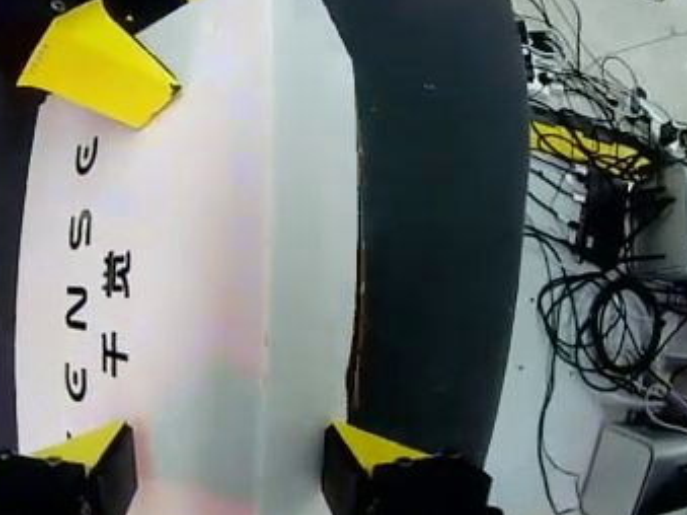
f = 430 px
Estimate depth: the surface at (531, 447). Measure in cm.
around 82.7 cm
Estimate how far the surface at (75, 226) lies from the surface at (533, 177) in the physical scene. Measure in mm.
around 966 mm
